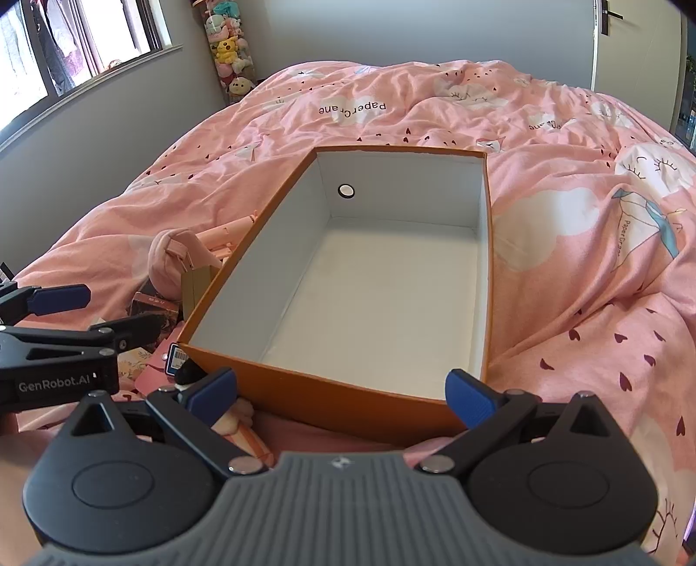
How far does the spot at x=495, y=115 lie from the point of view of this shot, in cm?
Approximately 66.3 cm.
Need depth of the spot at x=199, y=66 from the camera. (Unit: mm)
Depth: 1703 mm.
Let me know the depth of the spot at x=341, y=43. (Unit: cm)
171.4 cm from the camera.
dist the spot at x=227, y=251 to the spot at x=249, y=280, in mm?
Approximately 162 mm.
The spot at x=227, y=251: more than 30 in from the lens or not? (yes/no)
No
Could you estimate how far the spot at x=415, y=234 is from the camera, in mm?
The camera is 424 mm from the spot at x=415, y=234.
